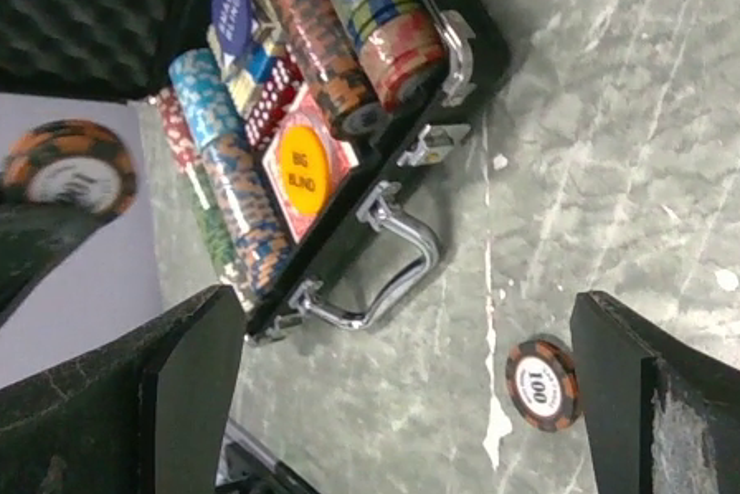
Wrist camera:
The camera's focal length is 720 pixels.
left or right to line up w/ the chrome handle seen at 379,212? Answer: left
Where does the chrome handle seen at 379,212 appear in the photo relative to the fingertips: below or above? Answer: above
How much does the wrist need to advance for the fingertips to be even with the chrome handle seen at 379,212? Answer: 13.7 centimeters
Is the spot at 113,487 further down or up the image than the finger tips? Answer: down
